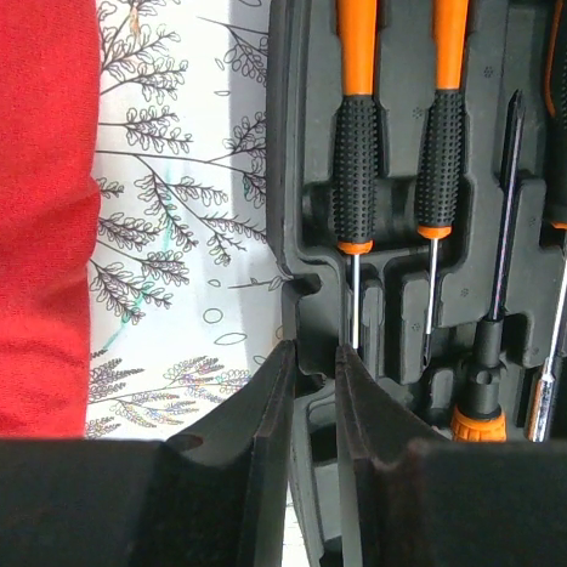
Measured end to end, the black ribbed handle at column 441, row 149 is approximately 4.2 cm.
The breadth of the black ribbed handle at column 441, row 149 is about 1.3 cm.
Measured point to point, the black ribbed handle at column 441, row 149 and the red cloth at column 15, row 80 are 11.2 cm apart.
